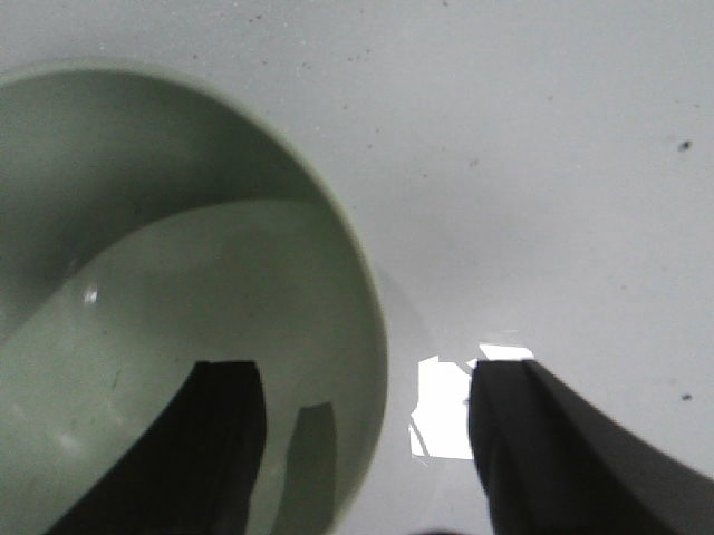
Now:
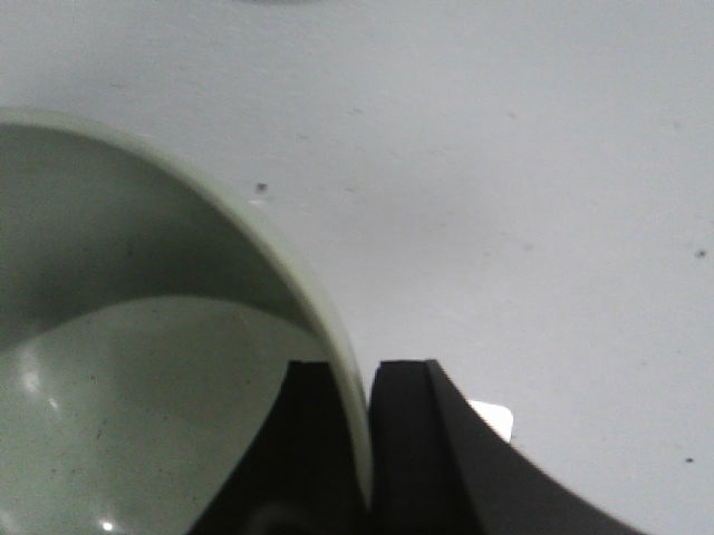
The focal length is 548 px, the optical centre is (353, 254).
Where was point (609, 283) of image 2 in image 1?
[570, 200]
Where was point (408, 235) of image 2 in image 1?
[331, 168]
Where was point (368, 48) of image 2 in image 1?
out of view
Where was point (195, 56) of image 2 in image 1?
out of view
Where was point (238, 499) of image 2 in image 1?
on the gripper
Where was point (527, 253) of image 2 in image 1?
[471, 175]
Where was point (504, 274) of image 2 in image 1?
[447, 203]
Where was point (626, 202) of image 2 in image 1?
[583, 101]
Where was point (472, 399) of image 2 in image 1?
[423, 350]
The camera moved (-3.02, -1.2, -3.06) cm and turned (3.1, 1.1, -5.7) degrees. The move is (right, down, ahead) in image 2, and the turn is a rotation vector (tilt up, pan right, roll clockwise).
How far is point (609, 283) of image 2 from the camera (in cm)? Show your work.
In image 1: (570, 200)
Lens distortion: small
Corrected for the turn = (570, 200) rotated by (-3.1, -1.1, 5.7) degrees = (560, 251)
Parallax in x = 560 - 609 = -49 px
Pixels from centre = 560 - 353 = 207 px
Depth = (focal length * move right - pixels from centre * move ahead) / parallax = (548 * (-3.02) - 207 * (-3.06)) / (-49) = (-1654.96 - (-633.42)) / (-49) = -1021.54 / (-49) = 20.8 cm
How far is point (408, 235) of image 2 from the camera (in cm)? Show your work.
In image 1: (331, 168)
Lens distortion: small
Corrected for the turn = (331, 168) rotated by (-3.1, -1.1, 5.7) degrees = (328, 196)
Parallax in x = 328 - 408 = -80 px
Pixels from centre = 328 - 353 = -25 px
Depth = (focal length * move right - pixels from centre * move ahead) / parallax = (548 * (-3.02) - (-25) * (-3.06)) / (-80) = (-1654.96 - 76.5) / (-80) = -1731.46 / (-80) = 21.6 cm
